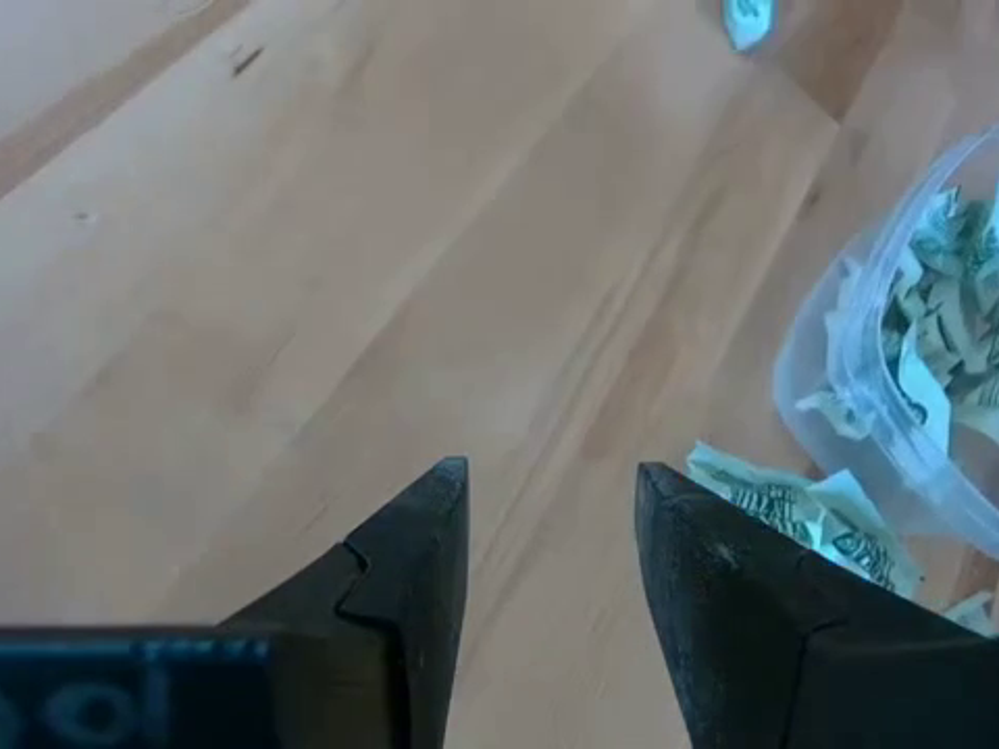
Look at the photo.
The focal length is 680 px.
The container located at [941, 496] is to the right of the end effector, true? Write 1 for yes and 0 for no.
=> 1
Range to the container located at [941, 496], in cm? Digits only.
=> 17
